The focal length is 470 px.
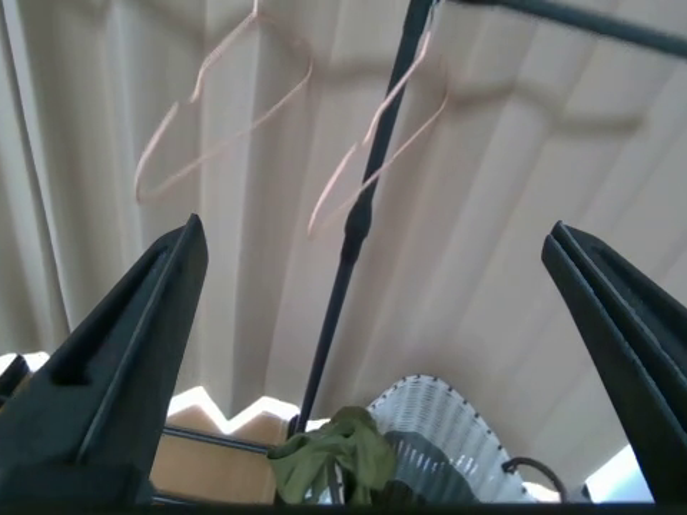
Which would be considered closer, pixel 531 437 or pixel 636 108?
pixel 636 108

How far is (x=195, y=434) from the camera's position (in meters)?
1.074

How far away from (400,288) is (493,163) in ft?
0.980

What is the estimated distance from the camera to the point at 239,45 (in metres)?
0.650

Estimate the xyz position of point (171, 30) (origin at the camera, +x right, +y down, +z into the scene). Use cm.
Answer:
(-22.4, -29.5, 60.4)

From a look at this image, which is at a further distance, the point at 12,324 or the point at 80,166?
the point at 12,324

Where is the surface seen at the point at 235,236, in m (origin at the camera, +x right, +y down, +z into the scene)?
(-0.197, -0.038, 0.855)

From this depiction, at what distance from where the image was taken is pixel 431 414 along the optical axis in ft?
2.846

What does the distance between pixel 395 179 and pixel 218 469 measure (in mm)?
747

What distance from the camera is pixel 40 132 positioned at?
2.263ft

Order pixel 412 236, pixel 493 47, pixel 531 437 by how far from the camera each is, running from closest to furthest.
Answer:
pixel 493 47
pixel 412 236
pixel 531 437

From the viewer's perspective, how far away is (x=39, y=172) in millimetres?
739

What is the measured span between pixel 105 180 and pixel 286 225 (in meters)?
0.312

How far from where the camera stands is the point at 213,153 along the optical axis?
74.3 cm

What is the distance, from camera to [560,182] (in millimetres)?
763

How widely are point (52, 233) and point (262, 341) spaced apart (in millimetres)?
465

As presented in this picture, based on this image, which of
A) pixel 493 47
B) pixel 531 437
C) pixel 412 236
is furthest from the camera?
pixel 531 437

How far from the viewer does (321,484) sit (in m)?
0.693

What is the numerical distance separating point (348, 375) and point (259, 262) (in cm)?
37.7

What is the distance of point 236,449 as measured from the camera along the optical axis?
3.519ft

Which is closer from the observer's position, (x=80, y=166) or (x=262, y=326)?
(x=80, y=166)

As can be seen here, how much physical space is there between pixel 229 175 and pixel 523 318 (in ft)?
2.031

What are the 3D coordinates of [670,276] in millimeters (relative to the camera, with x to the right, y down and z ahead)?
(553, 33, 784)
